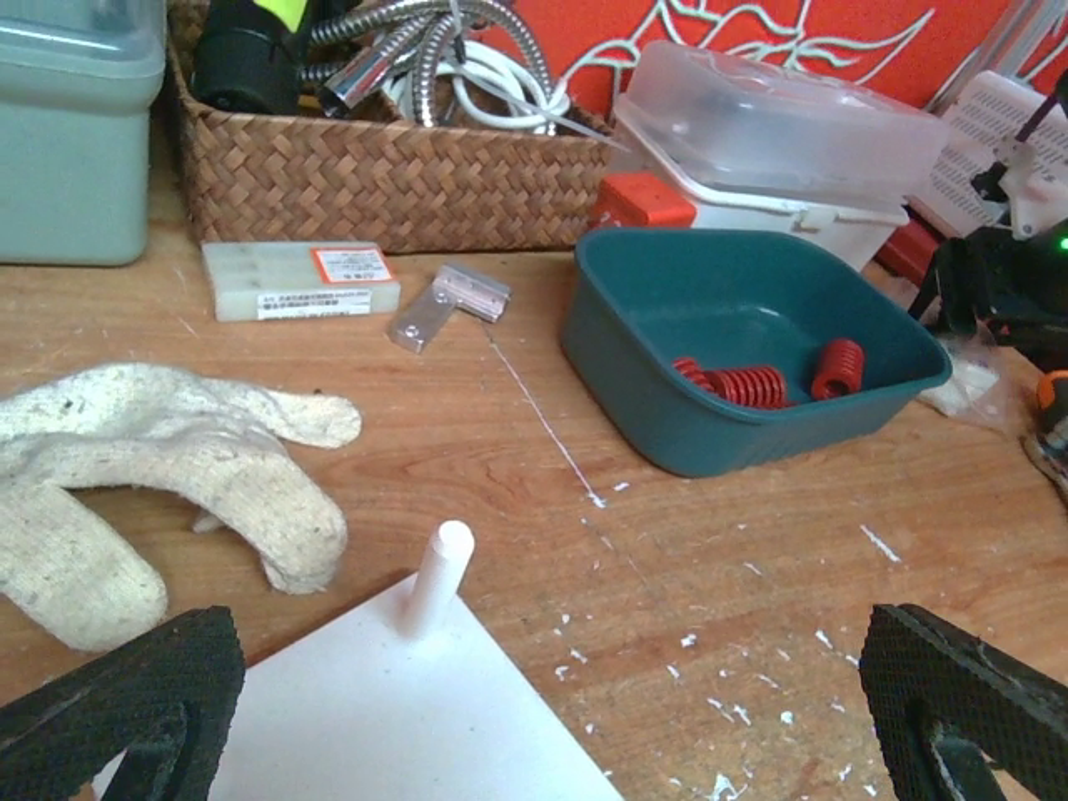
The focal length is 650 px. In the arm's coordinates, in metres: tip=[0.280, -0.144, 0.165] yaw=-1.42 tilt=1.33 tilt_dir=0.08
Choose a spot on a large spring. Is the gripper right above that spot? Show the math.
Large spring: at (735, 384)
Where the gripper would land: below the picture
Error right in the picture ≈ 0.146 m
Error up in the picture ≈ 0.252 m
Picture right, in the arm's axes = (cos(yaw), sin(yaw)) = (cos(-1.42), sin(-1.42)) = (0.150, -0.989)
Picture up, in the arm's axes = (-sin(yaw), cos(yaw)) = (0.989, 0.150)
Move = error right × picture right + error up × picture up = 0.146 × (0.150, -0.989) + 0.252 × (0.989, 0.150) = (0.271, -0.107) m
Goal = tip + move = (0.280, -0.144) + (0.271, -0.107) = (0.551, -0.251) m
Length of the move = √(0.271² + (-0.107)²) = 0.291 m
Lined up (within 0.02 m)? 0.291 ≥ 0.02, so no
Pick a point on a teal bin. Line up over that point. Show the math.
Teal bin: at (643, 384)
Where the gripper would land: below the picture
Error right in the picture ≈ 0.078 m
Error up in the picture ≈ 0.208 m
Picture right, in the arm's axes = (cos(yaw), sin(yaw)) = (cos(-1.42), sin(-1.42)) = (0.150, -0.989)
Picture up, in the arm's axes = (-sin(yaw), cos(yaw)) = (0.989, 0.150)
Move = error right × picture right + error up × picture up = 0.078 × (0.150, -0.989) + 0.208 × (0.989, 0.150) = (0.217, -0.046) m
Goal = tip + move = (0.280, -0.144) + (0.217, -0.046) = (0.497, -0.190) m
Length of the move = √(0.217² + (-0.046)²) = 0.222 m
Lined up to begin with (within 0.02 m)? 0.222 ≥ 0.02, so no
